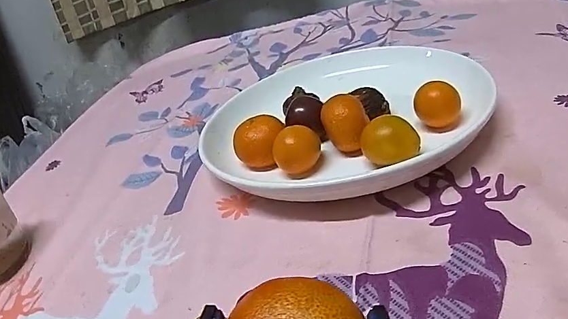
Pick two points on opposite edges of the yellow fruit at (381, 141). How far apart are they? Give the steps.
Real span ≈ 4.0 cm
Edge pixels: (362, 148), (416, 130)
Span in pixels = √((416 - 362)² + (148 - 130)²) = 57 px
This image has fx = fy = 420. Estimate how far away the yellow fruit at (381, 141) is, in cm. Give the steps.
Distance from the camera = focal length × real span / span in pixels = 420 × 4.0 / 57 = 29.5 cm
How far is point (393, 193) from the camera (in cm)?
27.9
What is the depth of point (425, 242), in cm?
23.6
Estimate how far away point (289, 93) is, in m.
0.434
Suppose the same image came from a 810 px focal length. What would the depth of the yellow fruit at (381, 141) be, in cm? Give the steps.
Distance from the camera = focal length × real span / span in pixels = 810 × 4.0 / 57 = 56.8 cm
